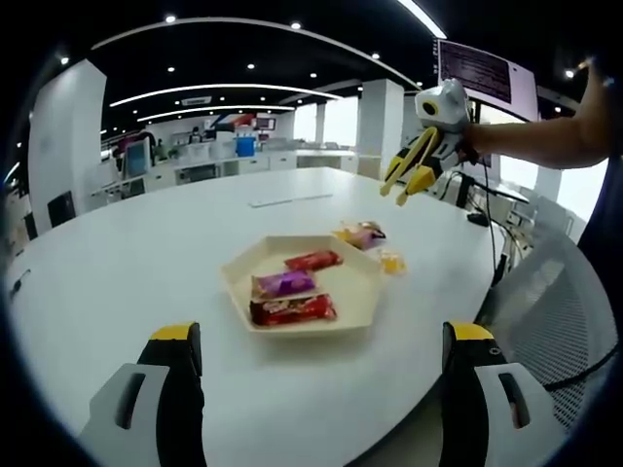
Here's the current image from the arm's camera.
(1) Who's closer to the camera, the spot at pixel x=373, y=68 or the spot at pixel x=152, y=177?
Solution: spot at pixel x=152, y=177
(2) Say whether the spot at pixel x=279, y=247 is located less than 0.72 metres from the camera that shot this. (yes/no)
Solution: Yes.
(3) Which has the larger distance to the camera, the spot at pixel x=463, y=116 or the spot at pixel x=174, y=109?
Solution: spot at pixel x=174, y=109
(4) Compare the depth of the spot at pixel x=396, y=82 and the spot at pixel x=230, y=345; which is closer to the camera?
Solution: spot at pixel x=230, y=345
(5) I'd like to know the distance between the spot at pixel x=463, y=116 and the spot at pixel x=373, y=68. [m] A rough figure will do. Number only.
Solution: 4.6
